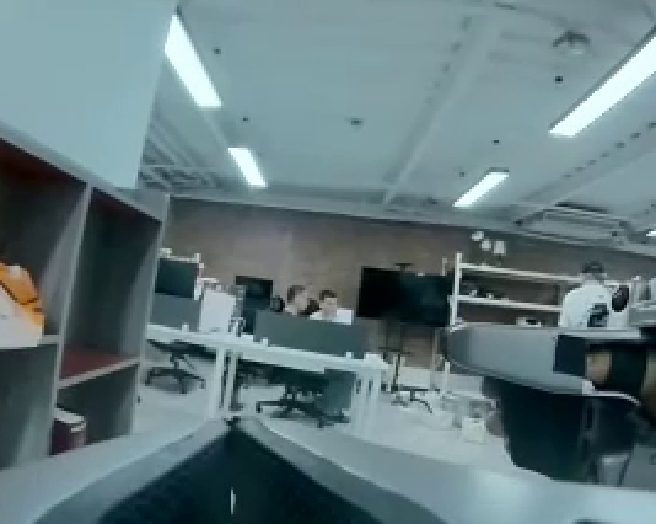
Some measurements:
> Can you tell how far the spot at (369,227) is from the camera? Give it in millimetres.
Its depth is about 5301 millimetres.
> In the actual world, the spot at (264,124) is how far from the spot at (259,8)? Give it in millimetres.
About 1671 millimetres apart.
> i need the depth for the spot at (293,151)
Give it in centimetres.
It's 433.2 centimetres away.
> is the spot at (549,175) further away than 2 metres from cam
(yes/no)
yes
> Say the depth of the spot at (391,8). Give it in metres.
Its depth is about 2.055 metres.
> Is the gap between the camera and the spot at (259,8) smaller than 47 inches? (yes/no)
no
